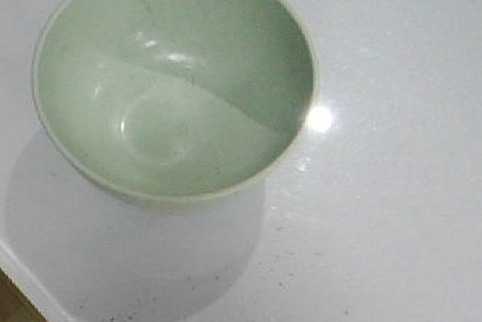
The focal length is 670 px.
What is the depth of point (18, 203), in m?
0.36
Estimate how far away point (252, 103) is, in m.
0.35
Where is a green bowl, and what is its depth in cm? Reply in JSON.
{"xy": [174, 78], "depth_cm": 36.6}
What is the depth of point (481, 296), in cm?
34.4
